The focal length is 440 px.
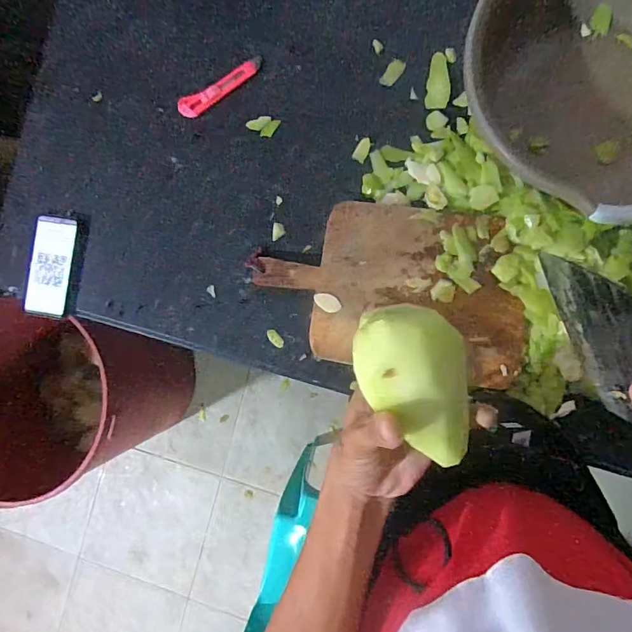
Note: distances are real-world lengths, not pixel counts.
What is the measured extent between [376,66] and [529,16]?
213 mm

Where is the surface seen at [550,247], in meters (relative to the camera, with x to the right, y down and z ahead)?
(0.311, -0.091, 0.582)

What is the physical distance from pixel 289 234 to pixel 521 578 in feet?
1.701

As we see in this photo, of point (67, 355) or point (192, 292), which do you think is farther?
point (67, 355)

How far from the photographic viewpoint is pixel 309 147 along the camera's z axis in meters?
0.686

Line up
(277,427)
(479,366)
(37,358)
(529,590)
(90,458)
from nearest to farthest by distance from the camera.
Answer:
(529,590) → (479,366) → (90,458) → (37,358) → (277,427)

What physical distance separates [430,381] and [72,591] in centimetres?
182.3

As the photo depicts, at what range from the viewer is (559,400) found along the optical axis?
1.963ft

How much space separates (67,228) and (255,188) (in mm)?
320

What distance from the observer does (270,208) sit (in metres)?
0.685

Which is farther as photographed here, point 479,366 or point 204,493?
point 204,493

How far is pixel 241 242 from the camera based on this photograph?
2.209 feet

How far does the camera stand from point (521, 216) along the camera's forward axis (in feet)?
1.957

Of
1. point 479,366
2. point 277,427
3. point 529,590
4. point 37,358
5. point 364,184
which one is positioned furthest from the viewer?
point 277,427

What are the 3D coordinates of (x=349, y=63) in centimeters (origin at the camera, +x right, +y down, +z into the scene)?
(5.2, -39.2, 68.2)

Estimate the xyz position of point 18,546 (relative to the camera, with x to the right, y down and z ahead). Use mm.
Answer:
(-1069, 827, 1573)

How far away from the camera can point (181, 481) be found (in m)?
1.430

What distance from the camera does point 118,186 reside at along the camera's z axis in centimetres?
71.9

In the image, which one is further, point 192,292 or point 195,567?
point 195,567

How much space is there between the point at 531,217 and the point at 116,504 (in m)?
1.483

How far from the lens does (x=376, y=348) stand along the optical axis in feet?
0.900

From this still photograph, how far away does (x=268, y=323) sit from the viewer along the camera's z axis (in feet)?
2.189

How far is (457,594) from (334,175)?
21.85 inches
